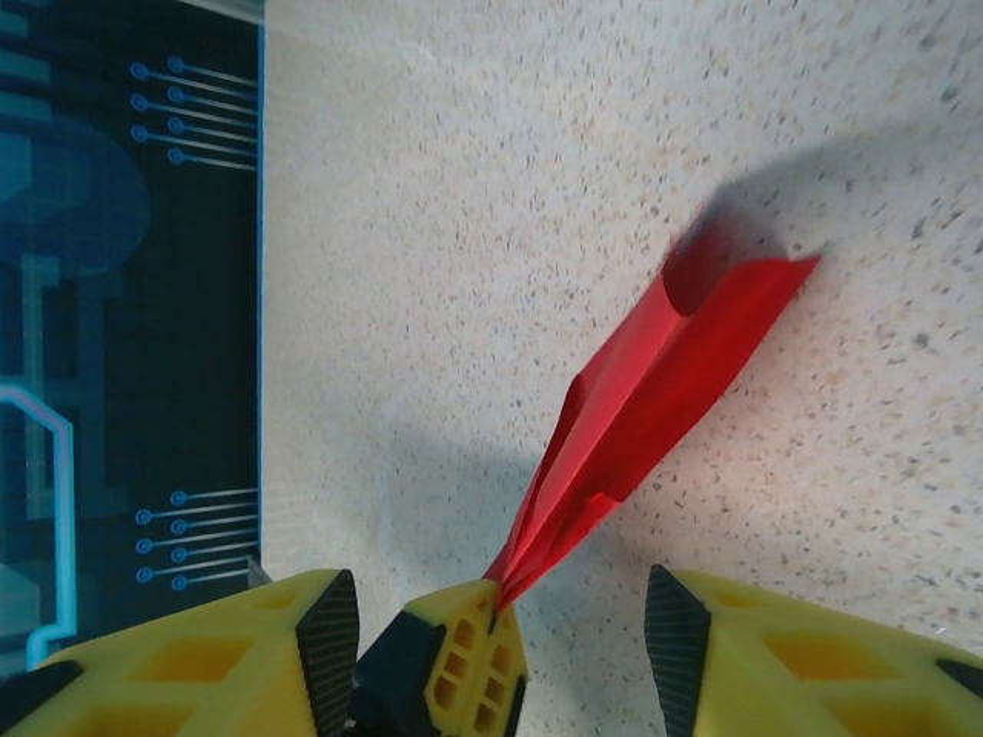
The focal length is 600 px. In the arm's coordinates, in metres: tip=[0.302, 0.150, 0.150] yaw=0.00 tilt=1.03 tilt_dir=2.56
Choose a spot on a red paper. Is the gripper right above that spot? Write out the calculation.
Red paper: at (695, 329)
Spot straight below the gripper: (895, 496)
Offset right in the image ≈ -0.059 m
Offset up in the image ≈ 0.054 m
Image right, in the arm's axes = (cos(yaw), sin(yaw)) = (cos(0.00), sin(0.00)) = (1.000, 0.000)
Image up, in the arm's axes = (-sin(yaw), cos(yaw)) = (0.000, 1.000)
Move = offset right * image right + offset up * image up = -0.059 * (1.000, 0.000) + 0.054 * (0.000, 1.000) = (-0.059, 0.054) m
Goal = tip + move = (0.302, 0.150) + (-0.059, 0.054) = (0.243, 0.204) m
Length of the move = sqrt((-0.059)^2 + 0.054^2) = 0.080 m
Lined up (within 0.02 m)? 0.080 >= 0.02, so no
